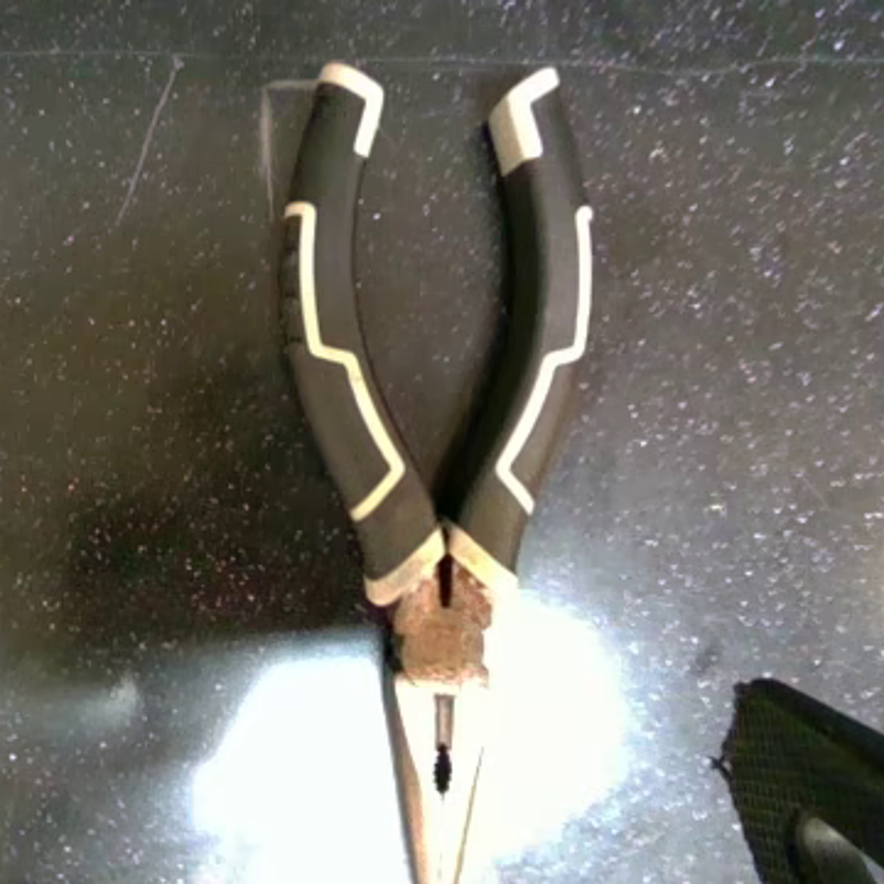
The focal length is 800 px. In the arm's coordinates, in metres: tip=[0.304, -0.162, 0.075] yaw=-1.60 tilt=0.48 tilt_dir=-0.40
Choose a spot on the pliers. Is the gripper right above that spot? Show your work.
Pliers: at (438, 563)
Where the gripper would land: (291, 622)
Gap right in the image: about 0.026 m
Gap up in the image: about 0.014 m
Image right, in the arm's axes = (cos(yaw), sin(yaw)) = (cos(-1.60), sin(-1.60)) = (-0.029, -1.000)
Image up, in the arm's axes = (-sin(yaw), cos(yaw)) = (1.000, -0.029)
Move = gap right * image right + gap up * image up = 0.026 * (-0.029, -1.000) + 0.014 * (1.000, -0.029) = (0.013, -0.026) m
New position = tip + move = (0.304, -0.162) + (0.013, -0.026) = (0.317, -0.188) m
Length of the move = sqrt(0.013^2 + (-0.026)^2) = 0.029 m
Lined up (within 0.02 m)? 0.029 >= 0.02, so no
